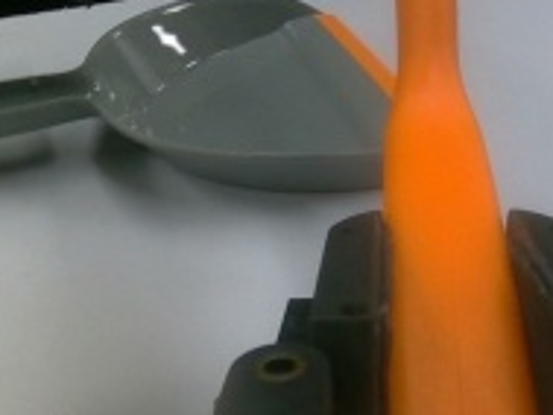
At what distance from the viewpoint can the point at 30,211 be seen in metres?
0.292

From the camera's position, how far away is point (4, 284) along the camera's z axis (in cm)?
25.8

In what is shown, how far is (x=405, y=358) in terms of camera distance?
8.4cm

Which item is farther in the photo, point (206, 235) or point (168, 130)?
point (168, 130)

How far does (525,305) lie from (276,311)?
14.8 centimetres

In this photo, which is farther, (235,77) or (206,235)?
(235,77)

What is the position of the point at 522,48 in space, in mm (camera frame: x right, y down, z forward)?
(146, -95, 362)

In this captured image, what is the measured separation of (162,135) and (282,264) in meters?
0.107

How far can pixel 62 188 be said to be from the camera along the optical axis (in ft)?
0.995

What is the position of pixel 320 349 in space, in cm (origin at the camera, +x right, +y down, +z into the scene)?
(0.5, 1.7, 7.5)

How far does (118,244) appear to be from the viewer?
10.58 inches

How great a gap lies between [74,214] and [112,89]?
0.214ft

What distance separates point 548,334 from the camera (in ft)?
0.249

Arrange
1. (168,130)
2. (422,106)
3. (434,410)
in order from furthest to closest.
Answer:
(168,130), (422,106), (434,410)

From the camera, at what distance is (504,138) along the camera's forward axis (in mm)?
293

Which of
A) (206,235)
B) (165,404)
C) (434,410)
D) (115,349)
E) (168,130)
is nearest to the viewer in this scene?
(434,410)

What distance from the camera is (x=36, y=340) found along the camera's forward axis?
0.768 feet

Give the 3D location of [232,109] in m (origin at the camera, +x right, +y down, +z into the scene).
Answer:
(-0.021, -0.050, 0.335)

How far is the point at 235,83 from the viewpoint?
0.355m

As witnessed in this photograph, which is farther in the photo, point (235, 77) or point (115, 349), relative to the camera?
point (235, 77)

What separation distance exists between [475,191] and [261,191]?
0.188 metres

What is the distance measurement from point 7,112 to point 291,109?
0.411 feet

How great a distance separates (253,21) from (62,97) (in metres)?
0.139
